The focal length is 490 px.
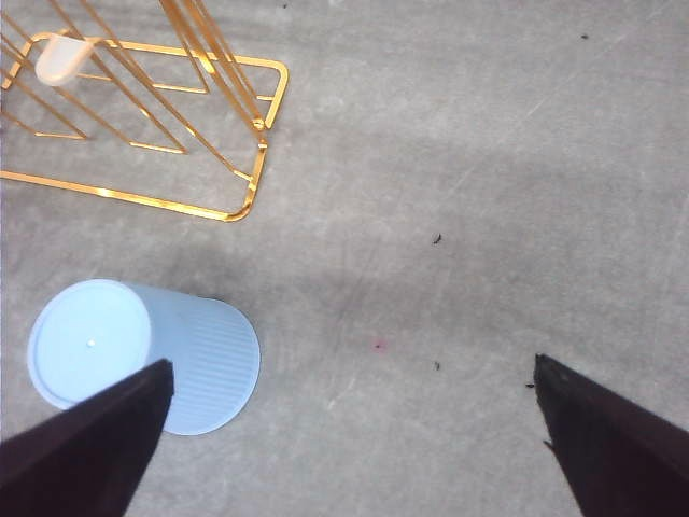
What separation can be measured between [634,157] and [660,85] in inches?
2.31

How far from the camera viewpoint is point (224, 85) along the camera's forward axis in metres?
0.280

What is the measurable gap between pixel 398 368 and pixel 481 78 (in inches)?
8.31

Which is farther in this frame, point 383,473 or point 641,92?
point 641,92

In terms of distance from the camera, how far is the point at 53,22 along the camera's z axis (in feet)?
1.351

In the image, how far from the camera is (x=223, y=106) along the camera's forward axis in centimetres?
36.6

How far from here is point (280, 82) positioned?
1.196 feet

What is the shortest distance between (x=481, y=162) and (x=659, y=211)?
0.112 meters

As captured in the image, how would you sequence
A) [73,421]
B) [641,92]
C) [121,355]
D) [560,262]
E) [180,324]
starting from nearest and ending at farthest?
[73,421]
[121,355]
[180,324]
[560,262]
[641,92]

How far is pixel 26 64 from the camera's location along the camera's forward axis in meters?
0.395

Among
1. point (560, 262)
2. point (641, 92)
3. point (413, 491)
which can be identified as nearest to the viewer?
point (413, 491)

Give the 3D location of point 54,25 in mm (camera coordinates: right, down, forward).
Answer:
(-253, -196, 410)

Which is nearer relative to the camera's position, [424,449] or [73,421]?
[73,421]

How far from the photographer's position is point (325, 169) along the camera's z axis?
1.116ft

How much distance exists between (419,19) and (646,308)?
255 mm

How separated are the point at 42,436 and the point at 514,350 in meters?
0.256

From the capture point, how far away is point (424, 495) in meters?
0.273

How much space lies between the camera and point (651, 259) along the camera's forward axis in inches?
11.64

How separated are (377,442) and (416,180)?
0.553 feet

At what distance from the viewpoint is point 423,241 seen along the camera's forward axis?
1.038ft

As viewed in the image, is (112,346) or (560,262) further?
(560,262)

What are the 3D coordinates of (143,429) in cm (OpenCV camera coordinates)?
(-4.1, 3.4, 9.7)

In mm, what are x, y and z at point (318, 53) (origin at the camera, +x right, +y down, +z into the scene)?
(-27, -155, 370)
